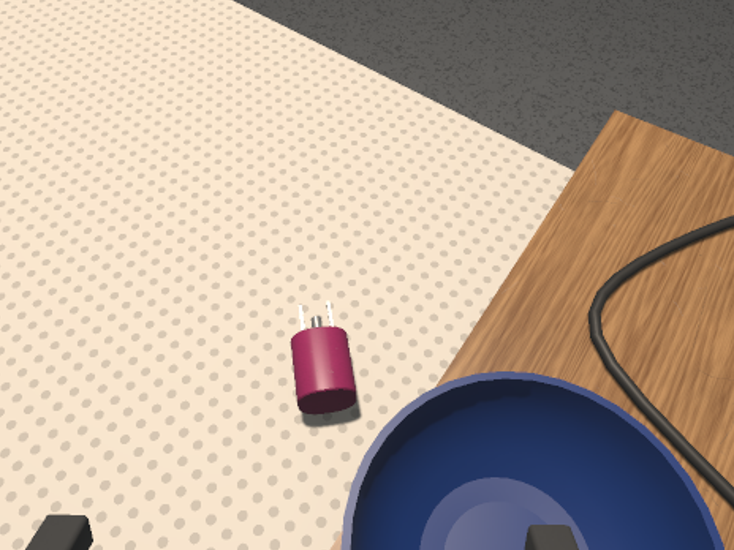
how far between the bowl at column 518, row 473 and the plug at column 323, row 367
8.9 cm
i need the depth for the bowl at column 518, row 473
23.6 cm
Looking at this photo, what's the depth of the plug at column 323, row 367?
24.2 cm
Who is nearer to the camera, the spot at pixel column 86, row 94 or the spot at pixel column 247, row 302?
The spot at pixel column 247, row 302
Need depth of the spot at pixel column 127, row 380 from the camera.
26.6 cm
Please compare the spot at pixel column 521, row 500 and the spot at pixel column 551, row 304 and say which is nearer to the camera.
The spot at pixel column 521, row 500
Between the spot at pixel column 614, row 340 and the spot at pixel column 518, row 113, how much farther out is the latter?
147.1 cm
